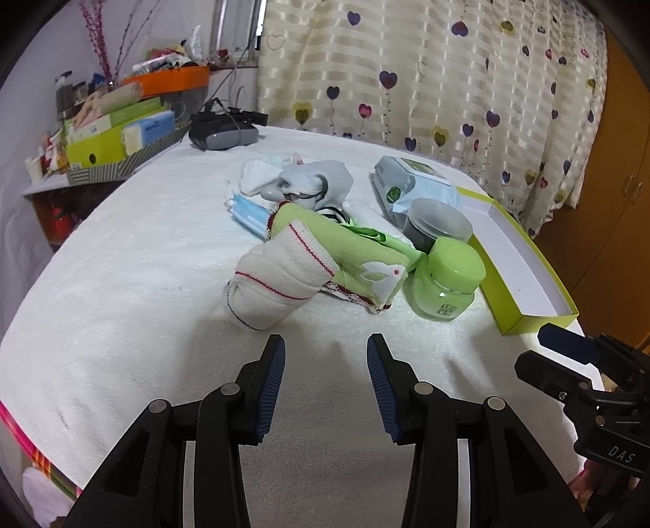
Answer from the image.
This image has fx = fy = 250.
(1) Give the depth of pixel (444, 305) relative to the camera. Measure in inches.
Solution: 7.4 in, roughly.
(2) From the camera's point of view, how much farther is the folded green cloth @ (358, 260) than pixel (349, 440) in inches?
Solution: It's 1.9 in farther away.
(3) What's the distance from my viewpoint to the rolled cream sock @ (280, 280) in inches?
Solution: Roughly 5.8 in from the viewpoint.
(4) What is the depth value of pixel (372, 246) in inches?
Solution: Around 6.9 in.
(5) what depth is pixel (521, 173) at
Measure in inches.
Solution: It's roughly 28.6 in from the lens.
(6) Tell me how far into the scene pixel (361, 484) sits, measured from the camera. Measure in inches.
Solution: 4.2 in from the camera.
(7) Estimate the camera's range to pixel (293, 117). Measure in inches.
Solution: The camera is 25.3 in from pixel (293, 117).
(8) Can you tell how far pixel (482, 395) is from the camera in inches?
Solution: The camera is 6.1 in from pixel (482, 395).
